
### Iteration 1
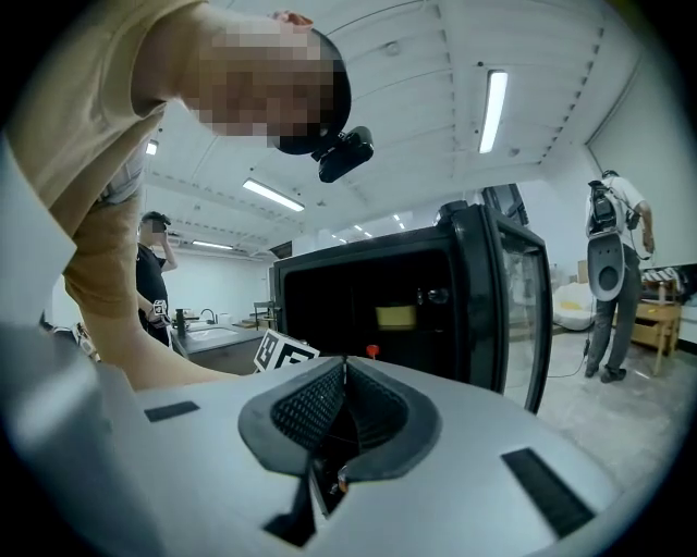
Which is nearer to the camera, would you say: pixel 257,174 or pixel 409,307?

Pixel 409,307

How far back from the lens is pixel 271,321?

4.5 m

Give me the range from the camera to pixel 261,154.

1.8 m


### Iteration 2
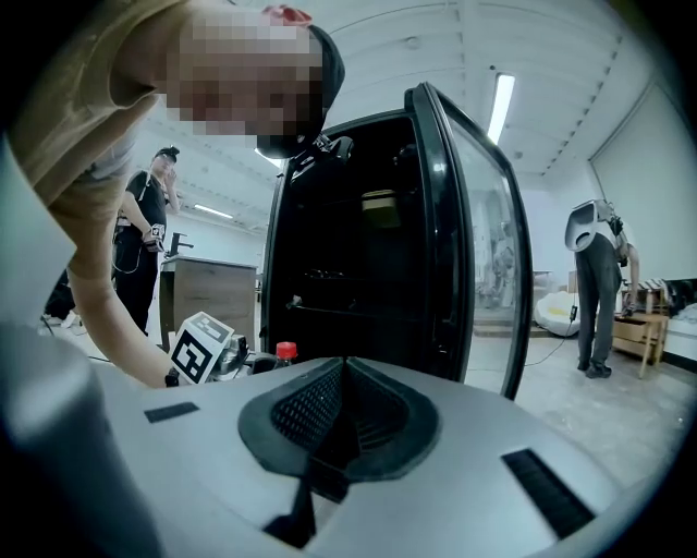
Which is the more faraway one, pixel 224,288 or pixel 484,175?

Pixel 484,175

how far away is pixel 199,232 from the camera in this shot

3.9 m

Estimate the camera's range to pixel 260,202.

4.0 m


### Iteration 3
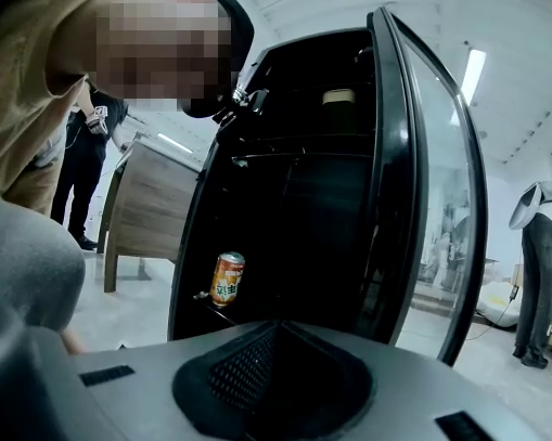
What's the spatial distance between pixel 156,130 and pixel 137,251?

4.7 m

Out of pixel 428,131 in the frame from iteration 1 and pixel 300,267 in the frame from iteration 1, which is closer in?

Pixel 300,267 in the frame from iteration 1

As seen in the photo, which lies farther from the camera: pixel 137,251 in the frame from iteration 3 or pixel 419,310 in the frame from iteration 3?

Pixel 419,310 in the frame from iteration 3


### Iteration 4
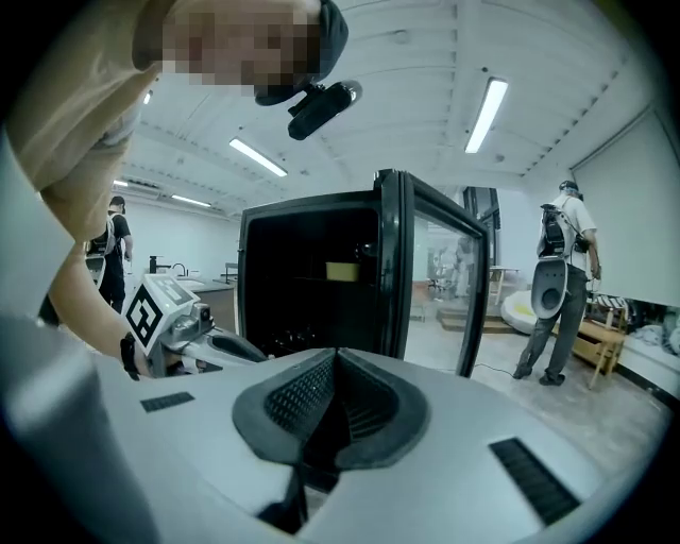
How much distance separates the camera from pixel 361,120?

1.7 m

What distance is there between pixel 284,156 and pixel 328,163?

0.8 m

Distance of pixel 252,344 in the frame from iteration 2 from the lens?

0.8 m

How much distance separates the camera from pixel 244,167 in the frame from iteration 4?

2.4 m

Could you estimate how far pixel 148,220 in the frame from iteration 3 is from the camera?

0.7 m

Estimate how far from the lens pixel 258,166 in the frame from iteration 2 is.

2.7 m

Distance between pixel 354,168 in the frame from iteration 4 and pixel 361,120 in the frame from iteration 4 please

1.2 m

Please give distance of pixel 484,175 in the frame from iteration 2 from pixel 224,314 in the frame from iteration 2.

4.5 m

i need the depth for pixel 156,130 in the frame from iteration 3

3.6 m

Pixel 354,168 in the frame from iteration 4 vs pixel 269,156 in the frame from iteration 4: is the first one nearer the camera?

No

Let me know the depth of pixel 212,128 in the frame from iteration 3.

3.8 m

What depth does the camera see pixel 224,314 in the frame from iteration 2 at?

0.7 m

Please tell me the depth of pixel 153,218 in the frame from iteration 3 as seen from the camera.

0.7 m

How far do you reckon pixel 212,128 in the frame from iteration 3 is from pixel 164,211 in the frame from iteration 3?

4.0 m

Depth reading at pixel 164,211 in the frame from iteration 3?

0.7 m

